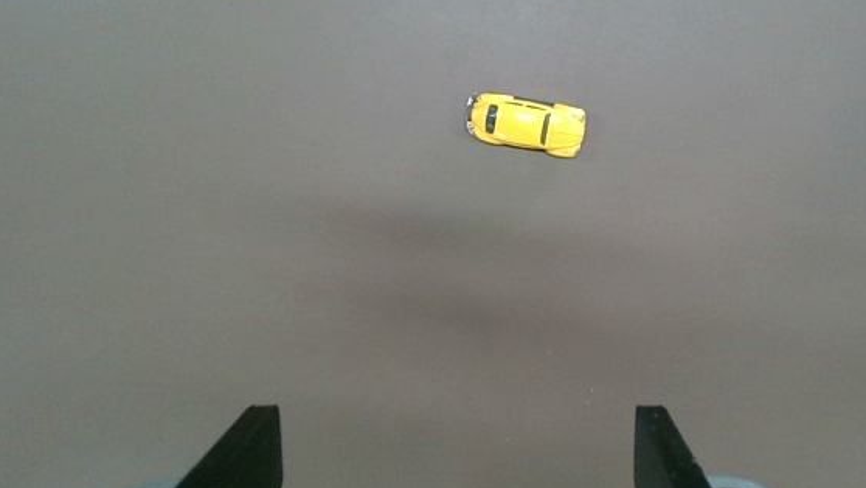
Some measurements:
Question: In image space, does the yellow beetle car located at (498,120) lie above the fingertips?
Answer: yes

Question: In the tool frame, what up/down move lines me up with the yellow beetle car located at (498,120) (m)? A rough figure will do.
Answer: 0.09m up

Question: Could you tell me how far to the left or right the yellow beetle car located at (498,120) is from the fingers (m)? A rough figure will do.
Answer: 0.01m to the right

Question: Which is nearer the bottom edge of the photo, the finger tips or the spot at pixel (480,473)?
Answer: the spot at pixel (480,473)

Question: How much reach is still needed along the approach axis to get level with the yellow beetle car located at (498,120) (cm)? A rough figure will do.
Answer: 39cm

